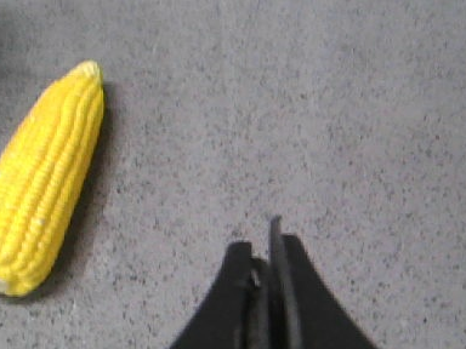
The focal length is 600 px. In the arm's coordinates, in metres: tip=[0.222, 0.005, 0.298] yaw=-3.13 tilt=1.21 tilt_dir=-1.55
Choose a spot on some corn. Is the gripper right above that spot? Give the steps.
Corn: pixel (9, 244)
Spot straight below the gripper: below the image
Offset right in the image ~ -0.135 m
Offset up in the image ~ 0.121 m
Image right, in the arm's axes = (cos(yaw), sin(yaw)) = (cos(-3.13), sin(-3.13)) = (-1.000, -0.012)
Image up, in the arm's axes = (-sin(yaw), cos(yaw)) = (0.012, -1.000)
Move = offset right * image right + offset up * image up = -0.135 * (-1.000, -0.012) + 0.121 * (0.012, -1.000) = (0.136, -0.119) m
New position = tip + move = (0.222, 0.005) + (0.136, -0.119) = (0.358, -0.114) m
Length of the move = sqrt(0.136**2 + (-0.119)**2) = 0.181 m
Lined up (within 0.02 m)? 0.181 >= 0.02, so no
